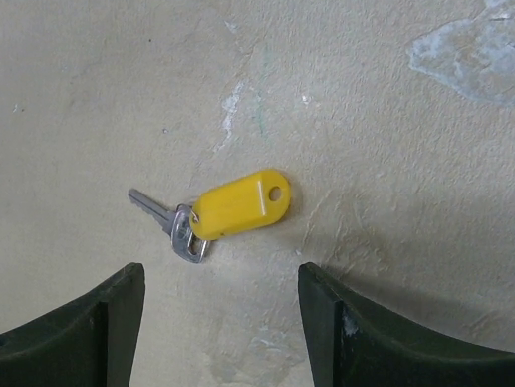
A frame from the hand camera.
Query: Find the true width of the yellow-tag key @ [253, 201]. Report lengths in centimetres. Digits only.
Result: 2.1
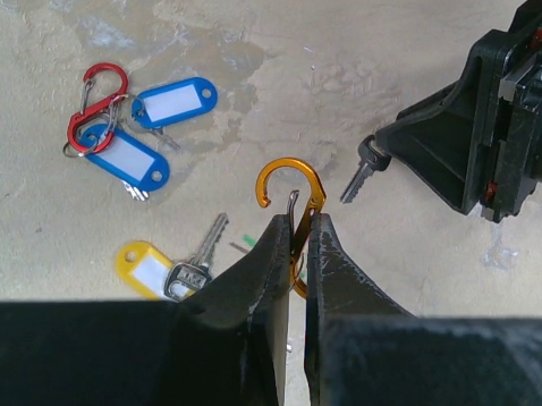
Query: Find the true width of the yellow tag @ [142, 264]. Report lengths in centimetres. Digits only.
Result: 2.9
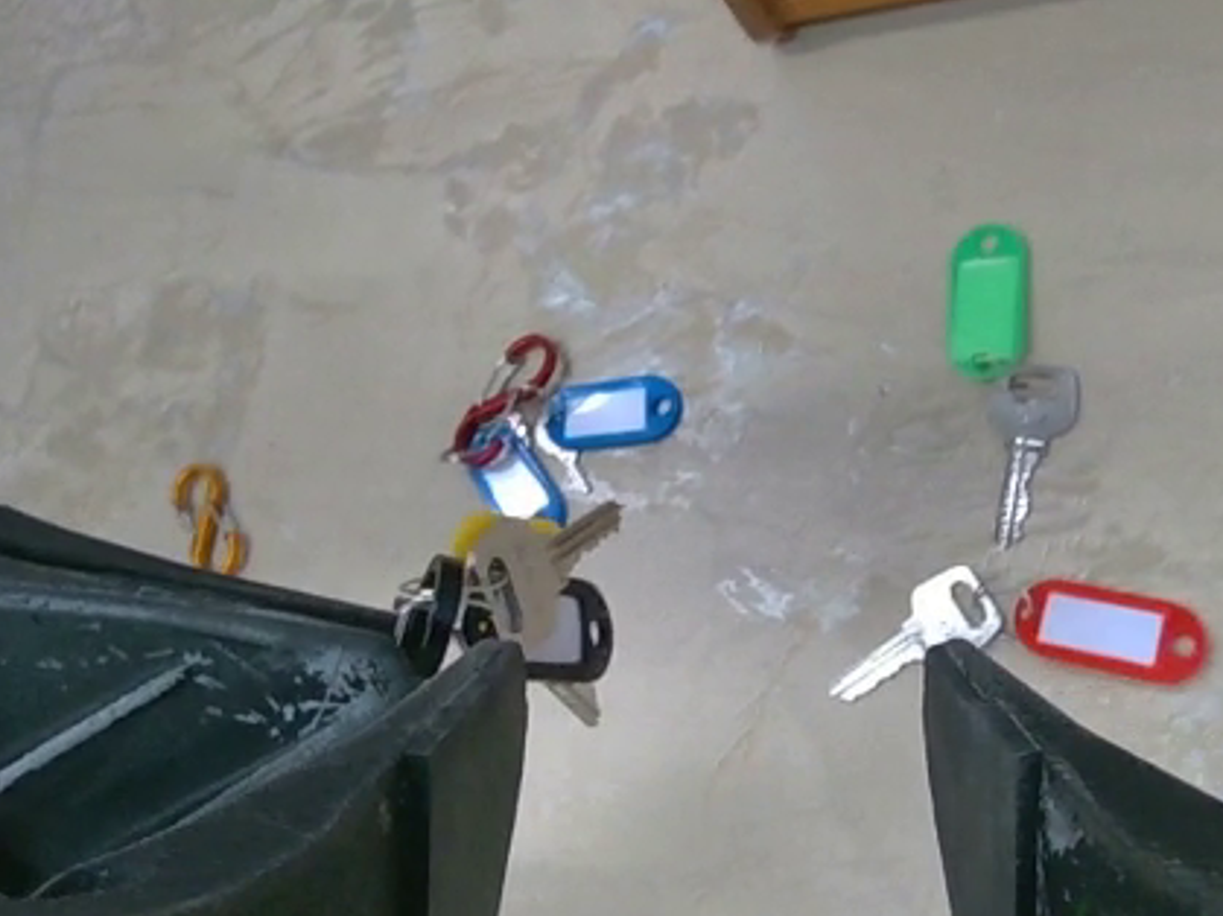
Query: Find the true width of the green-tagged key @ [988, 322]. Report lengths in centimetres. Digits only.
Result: 2.3
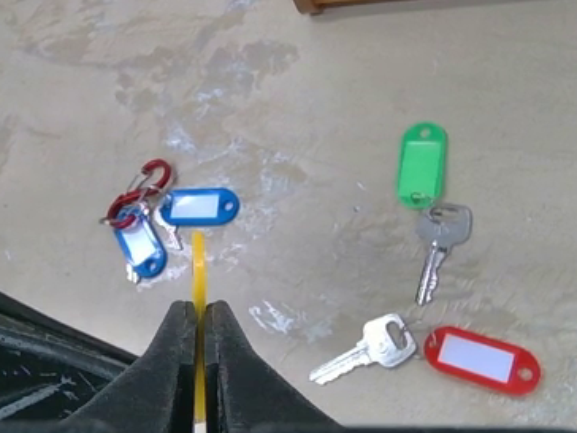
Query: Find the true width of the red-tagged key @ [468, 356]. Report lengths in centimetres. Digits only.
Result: 2.1
